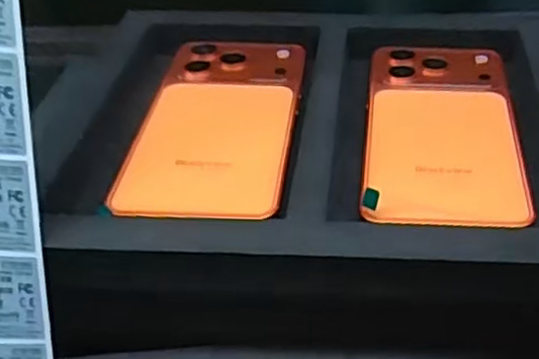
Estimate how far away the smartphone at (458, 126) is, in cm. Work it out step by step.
Edges: (446, 48), (446, 226)
True span across the view: about 8.9 cm
Span in pixels = 226 - 48 = 178 px
Focal length: about 670 px
Distance from the camera = focal length * true span / span in pixels = 670 * 8.9 / 178 = 33.5 cm
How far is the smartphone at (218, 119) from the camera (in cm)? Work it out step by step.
Edges: (108, 193), (282, 193)
True span across the view: about 8.8 cm
Span in pixels = 282 - 108 = 174 px
Distance from the camera = focal length * true span / span in pixels = 670 * 8.8 / 174 = 33.9 cm
